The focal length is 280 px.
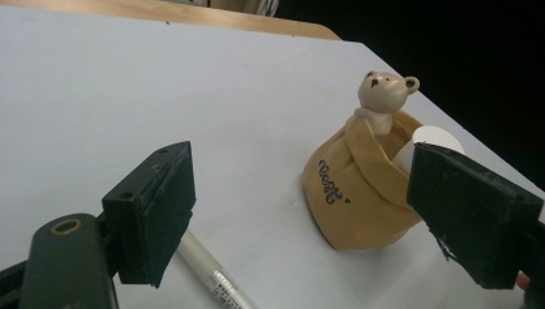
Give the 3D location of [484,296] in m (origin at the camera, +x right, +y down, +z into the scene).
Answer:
(0.163, 0.109, 0.216)

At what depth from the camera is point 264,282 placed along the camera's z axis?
158 millimetres

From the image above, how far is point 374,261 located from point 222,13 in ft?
1.365

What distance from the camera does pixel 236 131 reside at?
237 mm

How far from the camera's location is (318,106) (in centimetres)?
32.2

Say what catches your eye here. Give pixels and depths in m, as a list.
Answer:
- printed label (211, 279): 0.141 m
- tan bear-shaped holder (361, 193): 0.163 m

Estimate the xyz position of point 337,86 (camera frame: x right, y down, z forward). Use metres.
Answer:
(0.086, -0.090, 0.377)

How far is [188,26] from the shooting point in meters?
0.328

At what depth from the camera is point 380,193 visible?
0.506 ft

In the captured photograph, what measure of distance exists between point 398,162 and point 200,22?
1.145 feet

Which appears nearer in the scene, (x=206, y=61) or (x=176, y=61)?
(x=176, y=61)

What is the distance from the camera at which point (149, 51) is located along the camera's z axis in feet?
0.871

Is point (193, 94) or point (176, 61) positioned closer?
point (193, 94)

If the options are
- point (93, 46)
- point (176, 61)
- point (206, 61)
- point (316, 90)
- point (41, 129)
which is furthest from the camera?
point (316, 90)

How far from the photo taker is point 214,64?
29.5 cm

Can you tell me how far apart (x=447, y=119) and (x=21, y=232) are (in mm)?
531

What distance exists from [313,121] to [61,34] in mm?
236

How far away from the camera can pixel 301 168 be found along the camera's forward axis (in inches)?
9.33
